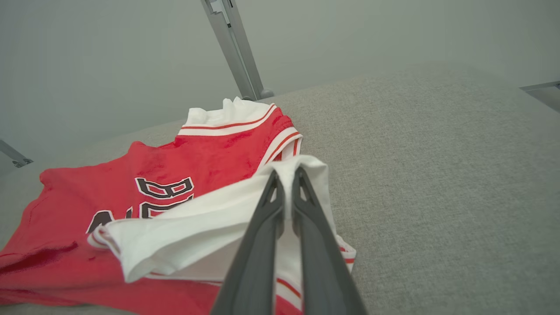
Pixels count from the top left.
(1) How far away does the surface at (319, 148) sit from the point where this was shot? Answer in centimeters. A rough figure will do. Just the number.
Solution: 25
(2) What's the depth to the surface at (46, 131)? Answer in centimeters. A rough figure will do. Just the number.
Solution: 74
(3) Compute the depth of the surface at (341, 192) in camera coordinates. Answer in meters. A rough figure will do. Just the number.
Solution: 0.21
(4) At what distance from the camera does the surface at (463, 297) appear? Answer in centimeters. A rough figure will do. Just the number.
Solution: 13
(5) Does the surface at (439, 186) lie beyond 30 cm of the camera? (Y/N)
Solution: N.
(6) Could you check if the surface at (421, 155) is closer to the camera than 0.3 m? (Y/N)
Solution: Y.
